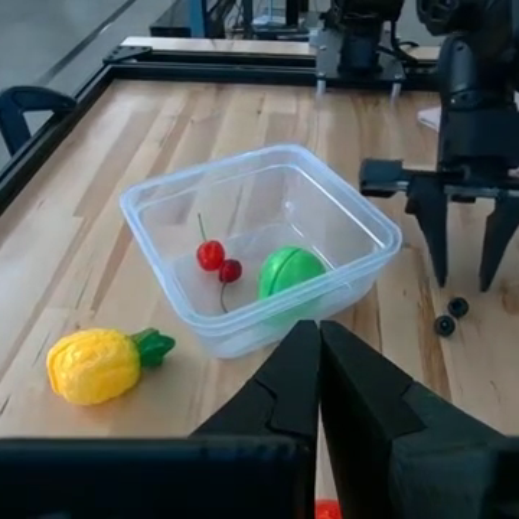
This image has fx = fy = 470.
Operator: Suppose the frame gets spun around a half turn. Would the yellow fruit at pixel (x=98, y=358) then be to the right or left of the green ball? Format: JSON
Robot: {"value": "right"}
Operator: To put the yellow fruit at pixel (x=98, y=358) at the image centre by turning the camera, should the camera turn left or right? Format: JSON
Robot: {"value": "left"}
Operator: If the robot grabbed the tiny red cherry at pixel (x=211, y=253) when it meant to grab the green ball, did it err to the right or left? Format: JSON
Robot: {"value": "left"}
